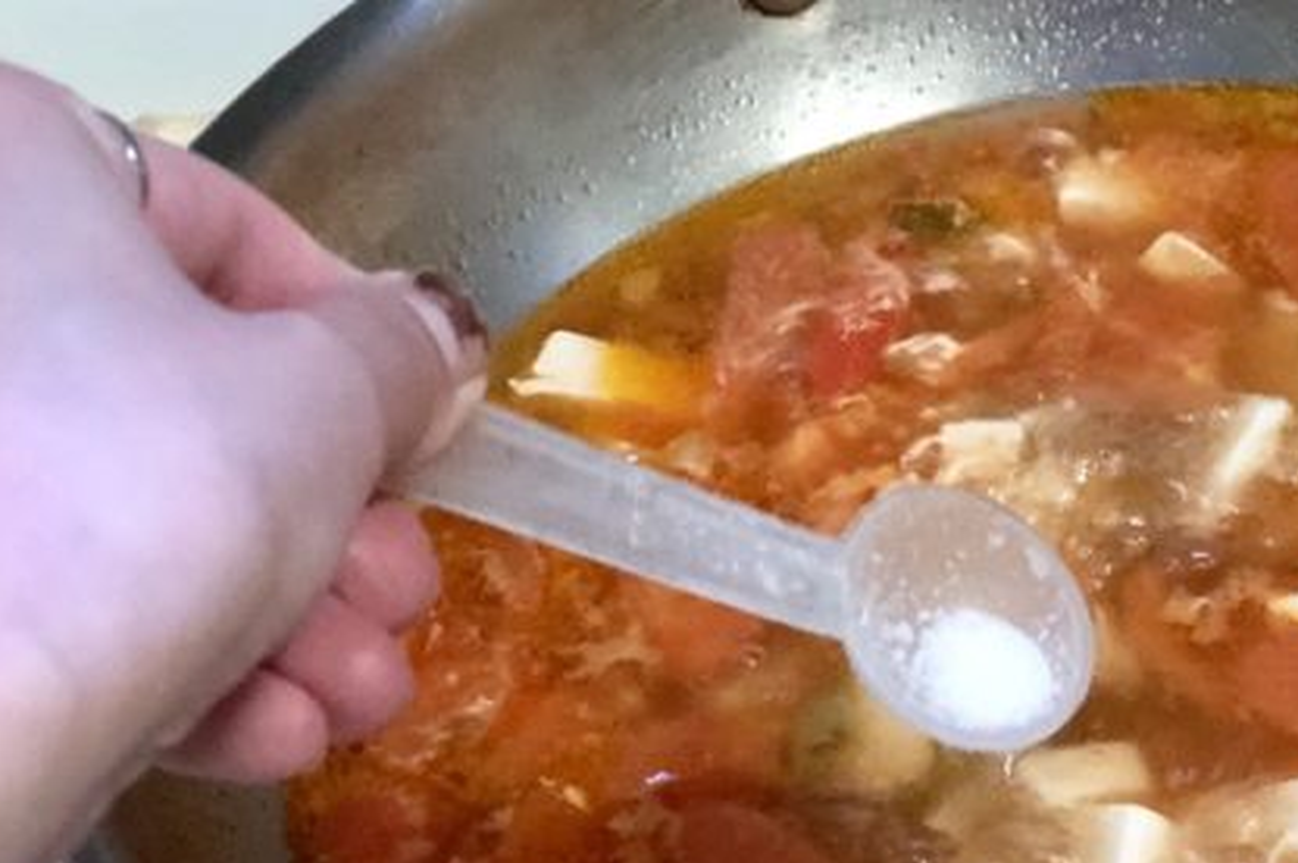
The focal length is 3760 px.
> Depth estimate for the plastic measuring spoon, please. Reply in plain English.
Around 17.6 in.
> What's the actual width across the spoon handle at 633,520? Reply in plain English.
About 0.5 in, judging by the image.
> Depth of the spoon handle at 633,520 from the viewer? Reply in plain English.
16.7 in.
